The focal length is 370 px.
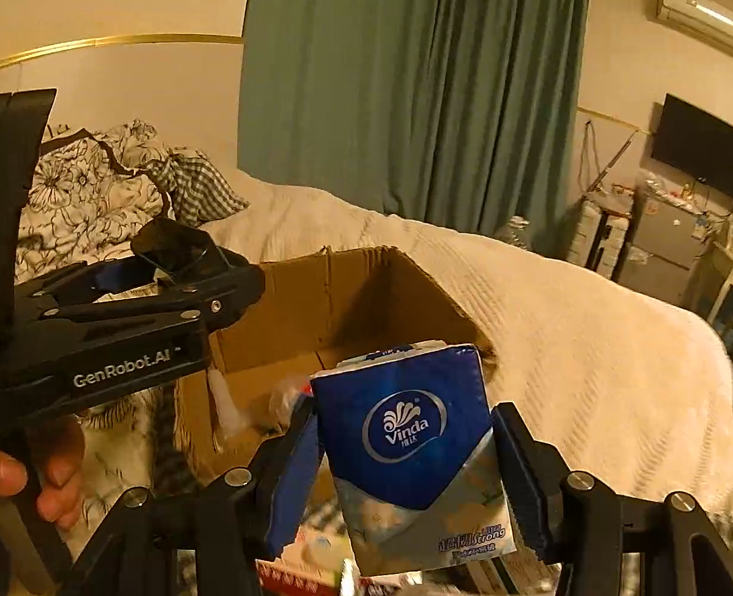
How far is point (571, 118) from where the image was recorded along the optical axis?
5.866 feet

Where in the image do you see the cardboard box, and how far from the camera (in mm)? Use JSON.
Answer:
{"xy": [351, 300], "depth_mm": 490}

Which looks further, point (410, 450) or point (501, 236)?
point (501, 236)

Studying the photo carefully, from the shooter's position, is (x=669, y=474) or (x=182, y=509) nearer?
(x=182, y=509)

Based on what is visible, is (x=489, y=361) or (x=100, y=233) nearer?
(x=489, y=361)

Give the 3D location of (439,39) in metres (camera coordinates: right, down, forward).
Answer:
(0.423, -1.726, 1.976)

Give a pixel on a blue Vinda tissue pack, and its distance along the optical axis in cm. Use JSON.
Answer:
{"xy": [411, 449], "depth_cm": 9.8}

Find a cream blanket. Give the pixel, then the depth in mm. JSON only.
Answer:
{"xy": [590, 353], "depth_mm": 471}

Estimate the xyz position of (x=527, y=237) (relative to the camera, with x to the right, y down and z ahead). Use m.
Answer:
(0.893, -0.348, 1.905)

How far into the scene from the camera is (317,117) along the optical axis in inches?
56.14

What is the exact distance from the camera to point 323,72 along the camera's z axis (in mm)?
1327

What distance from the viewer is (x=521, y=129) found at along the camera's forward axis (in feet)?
6.711

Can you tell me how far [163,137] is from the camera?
0.827 m

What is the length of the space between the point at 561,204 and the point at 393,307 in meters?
2.024

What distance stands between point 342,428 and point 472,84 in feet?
8.421

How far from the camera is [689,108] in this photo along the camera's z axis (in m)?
1.284

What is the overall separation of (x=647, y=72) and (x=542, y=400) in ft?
7.421

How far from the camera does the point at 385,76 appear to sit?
5.597ft

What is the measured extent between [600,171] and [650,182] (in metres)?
0.333

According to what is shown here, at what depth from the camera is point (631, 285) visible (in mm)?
1629

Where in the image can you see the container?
[177,249]
